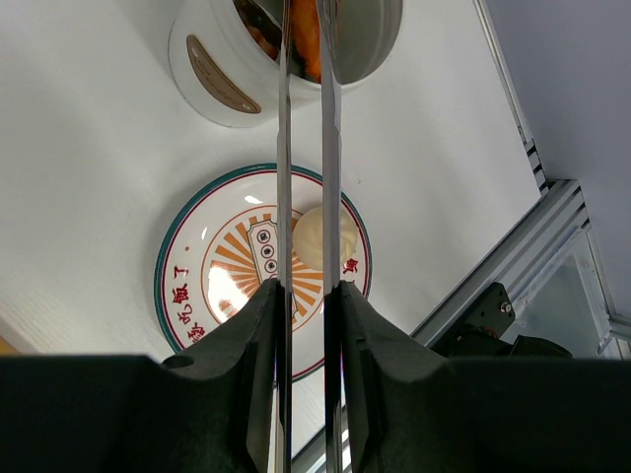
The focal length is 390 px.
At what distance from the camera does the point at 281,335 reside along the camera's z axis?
12.7 centimetres

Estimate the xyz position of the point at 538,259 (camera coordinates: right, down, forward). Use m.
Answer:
(0.316, 0.028, 0.543)

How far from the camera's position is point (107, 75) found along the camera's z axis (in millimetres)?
275

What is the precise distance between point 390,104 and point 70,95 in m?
0.282

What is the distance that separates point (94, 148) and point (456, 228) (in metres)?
0.382

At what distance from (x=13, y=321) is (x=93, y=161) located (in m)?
0.126

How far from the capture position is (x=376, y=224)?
40.4cm

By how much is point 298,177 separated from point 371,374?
0.921ft

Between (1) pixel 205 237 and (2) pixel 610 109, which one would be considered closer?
(1) pixel 205 237

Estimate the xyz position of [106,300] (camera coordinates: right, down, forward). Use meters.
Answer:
(-0.162, 0.046, 0.294)

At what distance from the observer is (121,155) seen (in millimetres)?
286

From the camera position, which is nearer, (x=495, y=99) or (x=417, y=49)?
(x=417, y=49)

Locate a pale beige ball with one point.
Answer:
(317, 239)

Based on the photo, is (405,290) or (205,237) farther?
(405,290)

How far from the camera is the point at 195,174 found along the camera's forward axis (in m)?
0.313

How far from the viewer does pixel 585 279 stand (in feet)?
1.993

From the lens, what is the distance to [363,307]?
0.113 metres

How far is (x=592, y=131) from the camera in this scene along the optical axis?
19.75 inches
